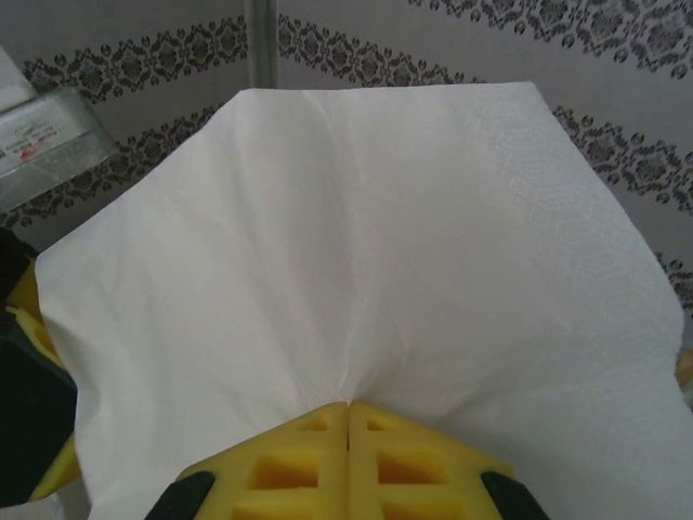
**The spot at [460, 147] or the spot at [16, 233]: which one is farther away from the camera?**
The spot at [16, 233]

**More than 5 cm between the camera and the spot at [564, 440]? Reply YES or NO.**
YES

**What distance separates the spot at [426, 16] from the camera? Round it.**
Approx. 58 cm

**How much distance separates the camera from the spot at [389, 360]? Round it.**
Approx. 11 cm

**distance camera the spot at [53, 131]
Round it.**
Approx. 13 cm

